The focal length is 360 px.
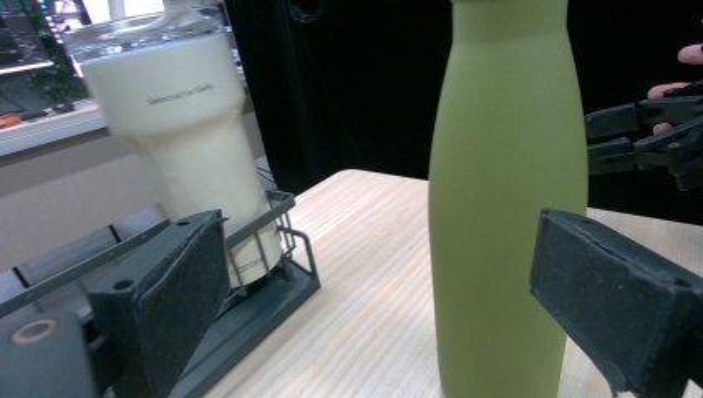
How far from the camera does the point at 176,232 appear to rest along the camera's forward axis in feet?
0.267

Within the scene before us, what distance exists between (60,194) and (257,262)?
1.353 metres

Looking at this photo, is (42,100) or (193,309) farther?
(42,100)

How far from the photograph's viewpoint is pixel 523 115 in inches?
5.24

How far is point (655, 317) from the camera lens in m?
0.060

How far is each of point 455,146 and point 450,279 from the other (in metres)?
0.066

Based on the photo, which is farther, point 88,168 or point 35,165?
point 88,168

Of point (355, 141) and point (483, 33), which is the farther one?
point (355, 141)

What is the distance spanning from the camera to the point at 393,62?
122.5 cm

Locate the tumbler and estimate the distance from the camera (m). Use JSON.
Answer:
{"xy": [186, 141], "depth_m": 0.246}

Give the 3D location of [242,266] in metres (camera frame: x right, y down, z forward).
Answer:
(-0.090, 0.055, 0.297)

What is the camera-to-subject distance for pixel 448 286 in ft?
0.583

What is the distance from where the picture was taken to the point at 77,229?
1331 millimetres

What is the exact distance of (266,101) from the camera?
1.512 metres

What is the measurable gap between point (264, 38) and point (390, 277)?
4.376ft

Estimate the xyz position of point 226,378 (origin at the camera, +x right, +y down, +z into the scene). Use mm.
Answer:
(-99, 142, 283)

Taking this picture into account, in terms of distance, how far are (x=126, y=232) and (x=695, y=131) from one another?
2.380 meters

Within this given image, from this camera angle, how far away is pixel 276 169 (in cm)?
164.1

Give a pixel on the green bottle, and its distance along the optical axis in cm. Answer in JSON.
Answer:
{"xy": [506, 191], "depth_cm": 14.2}
